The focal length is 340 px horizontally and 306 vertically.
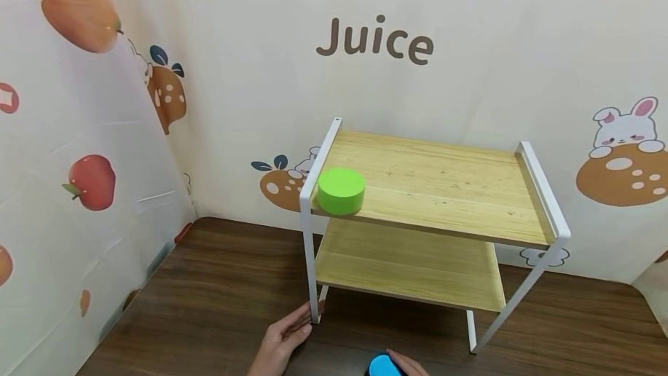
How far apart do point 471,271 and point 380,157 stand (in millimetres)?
253

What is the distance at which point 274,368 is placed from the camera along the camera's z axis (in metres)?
0.499

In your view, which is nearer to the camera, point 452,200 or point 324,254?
point 452,200

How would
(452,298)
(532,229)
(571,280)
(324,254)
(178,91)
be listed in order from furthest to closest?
1. (571,280)
2. (178,91)
3. (324,254)
4. (452,298)
5. (532,229)

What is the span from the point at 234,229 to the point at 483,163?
57.7cm

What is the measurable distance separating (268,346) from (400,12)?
0.560 meters

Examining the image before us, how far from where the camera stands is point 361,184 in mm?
379

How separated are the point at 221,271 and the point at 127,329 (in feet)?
0.593

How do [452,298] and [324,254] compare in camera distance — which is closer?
[452,298]

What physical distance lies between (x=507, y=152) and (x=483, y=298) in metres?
0.250

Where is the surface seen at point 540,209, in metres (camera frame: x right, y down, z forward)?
(0.257, 0.030, 0.409)

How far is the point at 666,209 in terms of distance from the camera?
1.746 ft

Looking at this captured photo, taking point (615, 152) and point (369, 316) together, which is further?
point (369, 316)

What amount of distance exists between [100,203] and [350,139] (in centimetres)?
41.6

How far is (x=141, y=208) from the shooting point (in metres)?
0.639

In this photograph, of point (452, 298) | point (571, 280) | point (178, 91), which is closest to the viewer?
point (452, 298)

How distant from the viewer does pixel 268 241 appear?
2.574ft

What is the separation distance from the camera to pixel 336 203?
1.242 ft

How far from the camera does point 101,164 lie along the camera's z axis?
1.805ft

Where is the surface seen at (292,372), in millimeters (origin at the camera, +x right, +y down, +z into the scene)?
(-67, 329, 551)

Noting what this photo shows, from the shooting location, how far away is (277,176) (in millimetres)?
646

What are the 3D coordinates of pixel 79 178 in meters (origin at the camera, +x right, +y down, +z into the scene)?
(-0.372, -0.016, 0.515)

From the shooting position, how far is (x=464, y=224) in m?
0.386
